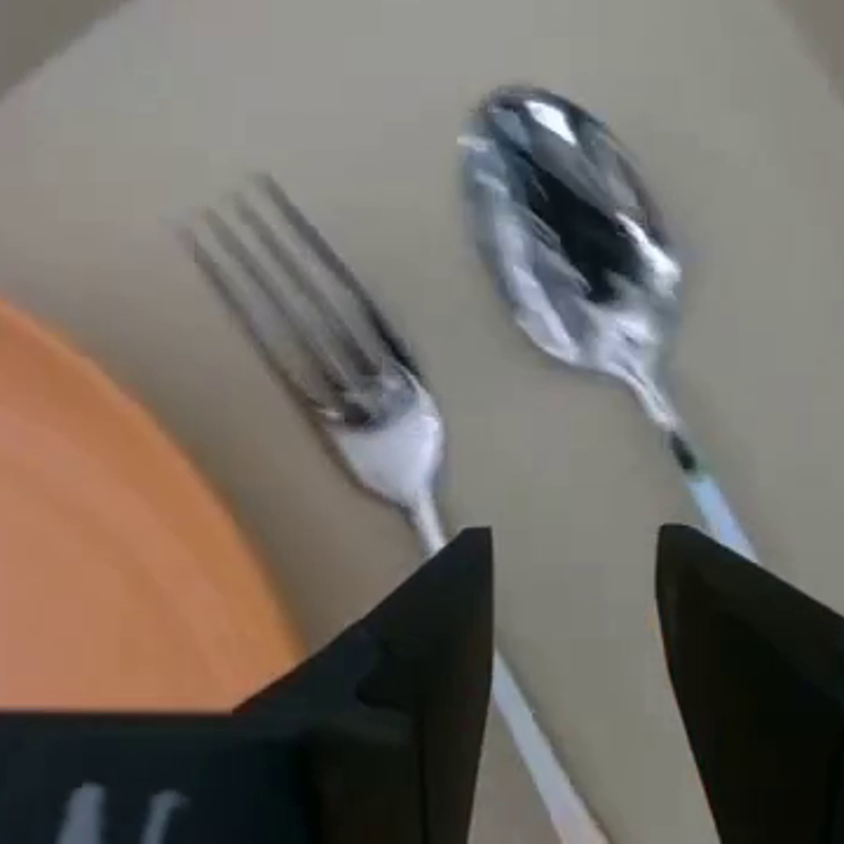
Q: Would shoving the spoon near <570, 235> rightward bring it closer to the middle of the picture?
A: No
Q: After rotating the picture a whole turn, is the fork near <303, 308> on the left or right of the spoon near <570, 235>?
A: Left
